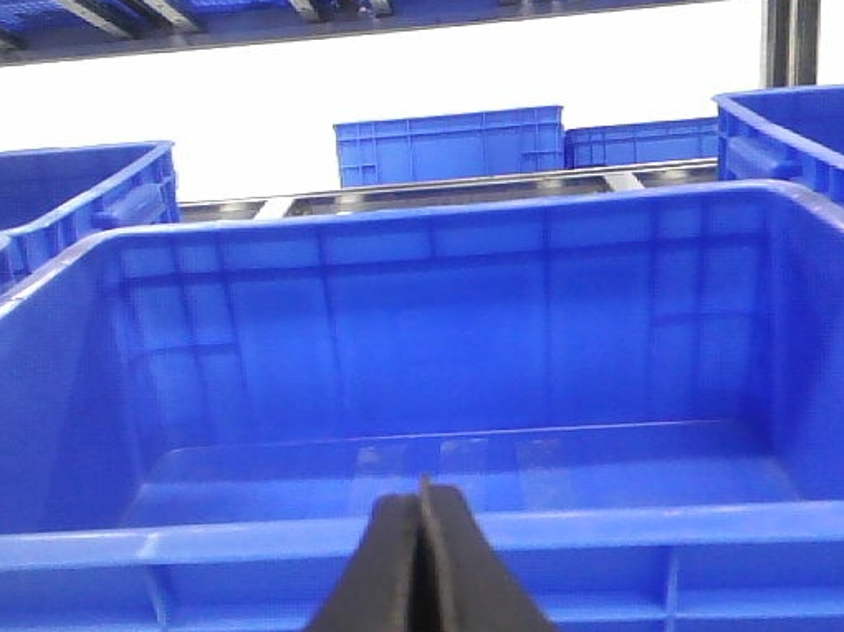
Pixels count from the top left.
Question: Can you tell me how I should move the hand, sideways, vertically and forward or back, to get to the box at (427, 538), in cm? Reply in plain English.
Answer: 0.0 centimeters to the right, 1.3 centimeters up and 1.5 centimeters back to reach the box at (427, 538).

